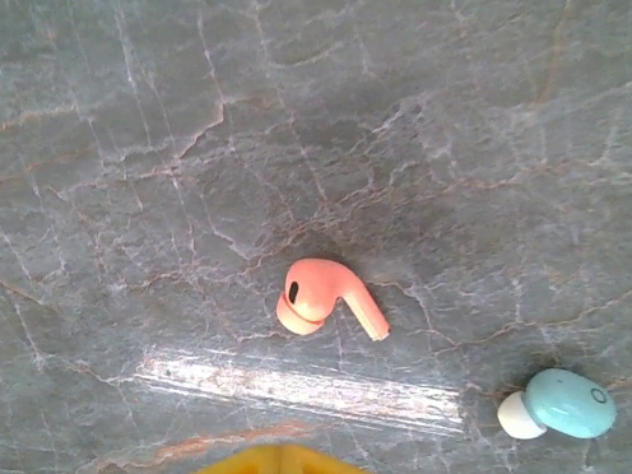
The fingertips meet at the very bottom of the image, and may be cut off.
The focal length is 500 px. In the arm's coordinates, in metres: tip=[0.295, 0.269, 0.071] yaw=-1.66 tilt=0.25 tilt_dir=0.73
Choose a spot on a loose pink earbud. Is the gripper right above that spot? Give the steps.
Loose pink earbud: pixel (321, 296)
Where the gripper would land: (317, 350)
Gap right in the picture ≈ 0.002 m
Gap up in the picture ≈ 0.019 m
Picture right, in the arm's axes = (cos(yaw), sin(yaw)) = (cos(-1.66), sin(-1.66)) = (-0.089, -0.996)
Picture up, in the arm's axes = (-sin(yaw), cos(yaw)) = (0.996, -0.089)
Move = gap right × picture right + gap up × picture up = 0.002 × (-0.089, -0.996) + 0.019 × (0.996, -0.089) = (0.019, -0.004) m
New position = tip + move = (0.295, 0.269) + (0.019, -0.004) = (0.314, 0.265) m
Length of the move = √(0.019² + (-0.004)²) = 0.019 m
Lined up (within 0.02 m)? 0.019 < 0.02, so yes
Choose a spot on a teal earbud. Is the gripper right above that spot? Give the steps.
Teal earbud: pixel (563, 403)
Where the gripper would land: (317, 350)
Gap right in the picture ≈ 0.064 m
Gap up in the picture ≈ -0.005 m
Picture right, in the arm's axes = (cos(yaw), sin(yaw)) = (cos(-1.66), sin(-1.66)) = (-0.089, -0.996)
Picture up, in the arm's axes = (-sin(yaw), cos(yaw)) = (0.996, -0.089)
Move = gap right × picture right + gap up × picture up = 0.064 × (-0.089, -0.996) + (-0.005) × (0.996, -0.089) = (-0.011, -0.063) m
New position = tip + move = (0.295, 0.269) + (-0.011, -0.063) = (0.284, 0.206) m
Length of the move = √((-0.011)² + (-0.063)²) = 0.064 m
Lined up (within 0.02 m)? 0.064 ≥ 0.02, so no
